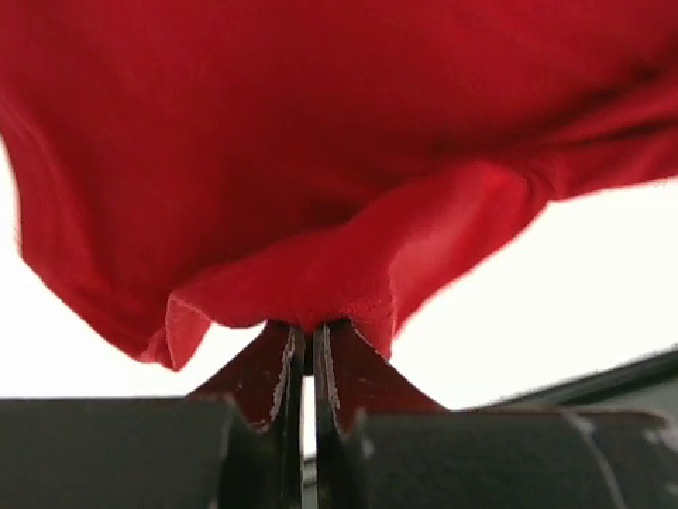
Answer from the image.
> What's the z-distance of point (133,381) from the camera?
0.358 m
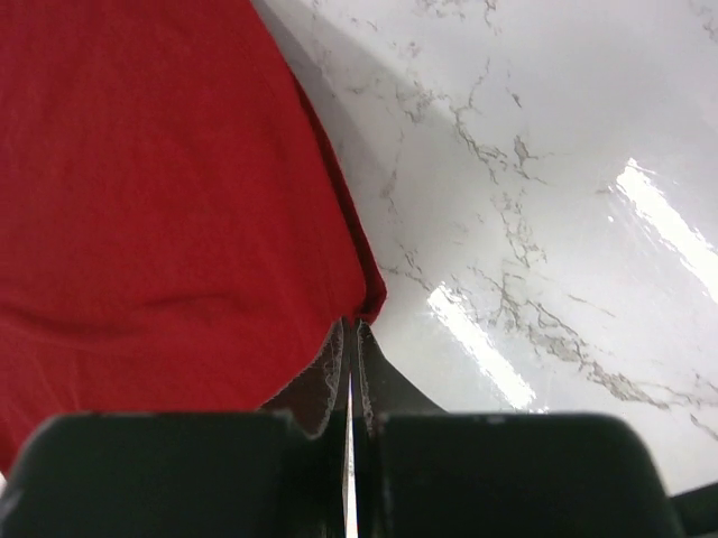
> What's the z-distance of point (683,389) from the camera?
0.192 m
